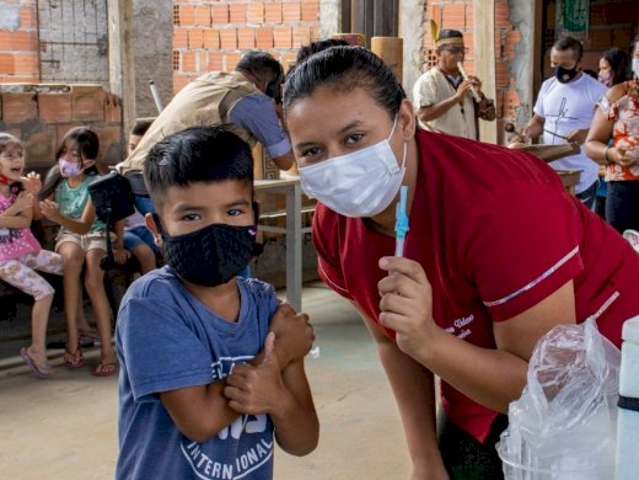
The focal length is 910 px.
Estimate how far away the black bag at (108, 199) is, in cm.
436.3
